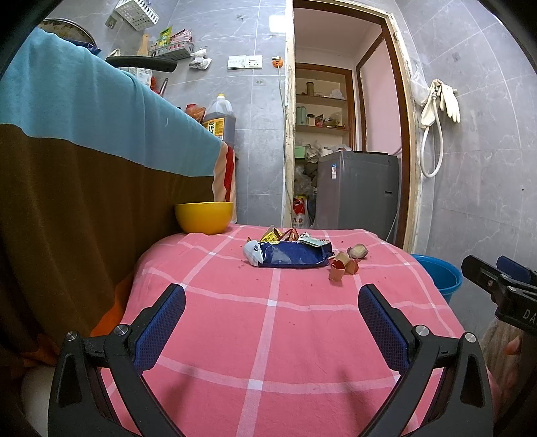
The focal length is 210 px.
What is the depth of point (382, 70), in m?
1.201
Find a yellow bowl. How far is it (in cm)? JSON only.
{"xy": [207, 217], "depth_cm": 39.7}
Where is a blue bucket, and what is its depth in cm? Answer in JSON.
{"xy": [435, 269], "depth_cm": 47.1}
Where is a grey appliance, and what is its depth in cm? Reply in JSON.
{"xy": [356, 184], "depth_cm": 123.7}
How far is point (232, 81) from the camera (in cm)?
78.9
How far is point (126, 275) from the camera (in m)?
0.234
